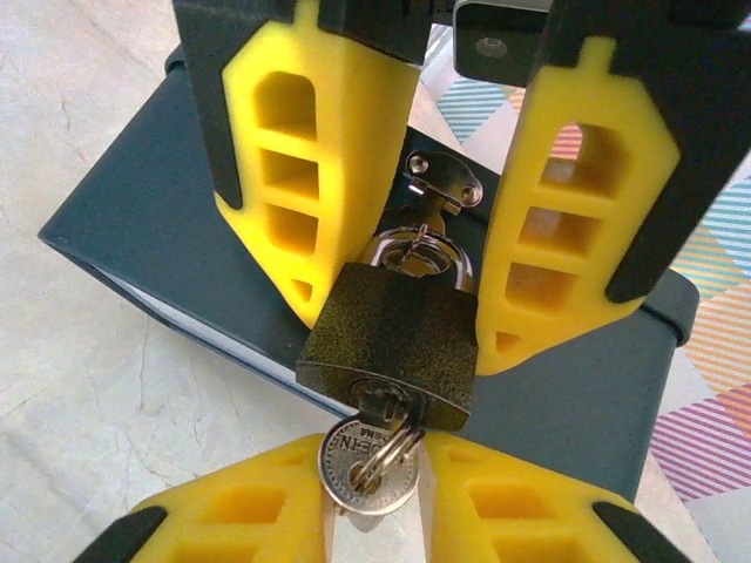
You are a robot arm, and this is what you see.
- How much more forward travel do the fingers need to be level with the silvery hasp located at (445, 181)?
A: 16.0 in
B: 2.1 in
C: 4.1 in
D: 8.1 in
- B
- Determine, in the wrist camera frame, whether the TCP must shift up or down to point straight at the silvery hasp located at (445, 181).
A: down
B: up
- B
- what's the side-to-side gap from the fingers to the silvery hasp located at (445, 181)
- 0.7 in to the right
